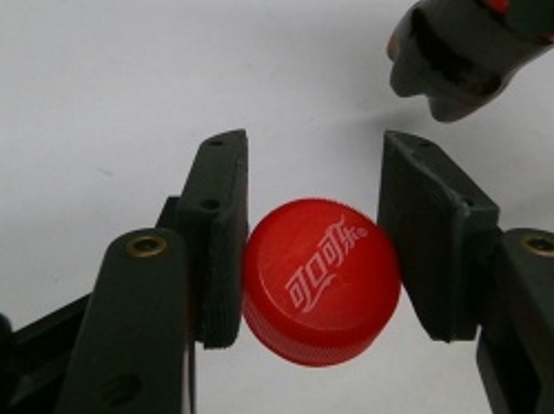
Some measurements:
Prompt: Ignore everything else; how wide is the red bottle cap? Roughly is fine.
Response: A gripper closing on the red bottle cap needs an opening of about 3 cm.

